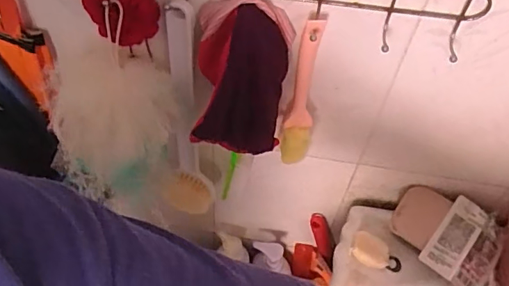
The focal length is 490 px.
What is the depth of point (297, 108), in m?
0.501
